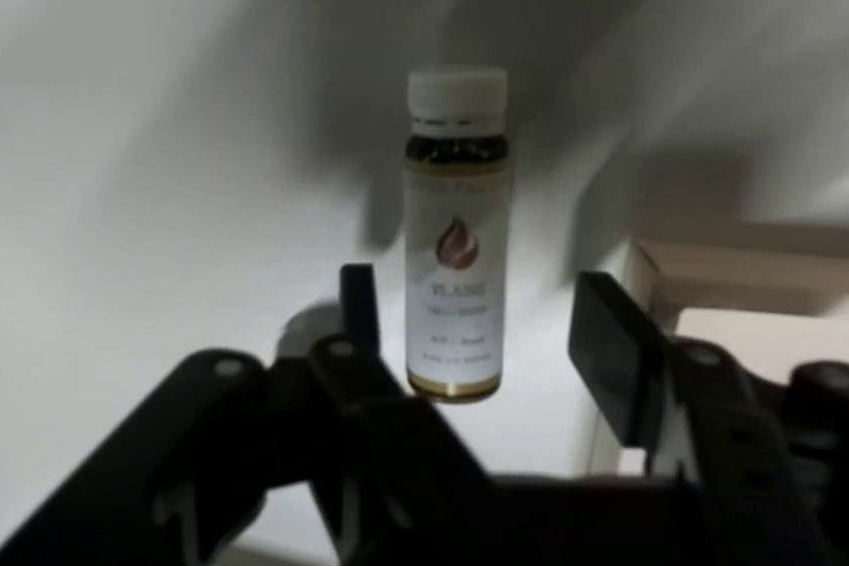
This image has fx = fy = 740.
<question>Distance of the small bottle at (x=458, y=149) from the lens? A rough figure will do.</question>
<answer>Depth: 156 mm.</answer>
<question>Does a 10 mm opening suffice to grasp the small bottle at (x=458, y=149) across its width? Reply YES or NO.</question>
<answer>NO.</answer>
<question>What's the real length of the small bottle at (x=458, y=149), longest dimension? A rough figure will do.</question>
<answer>75 mm or so.</answer>
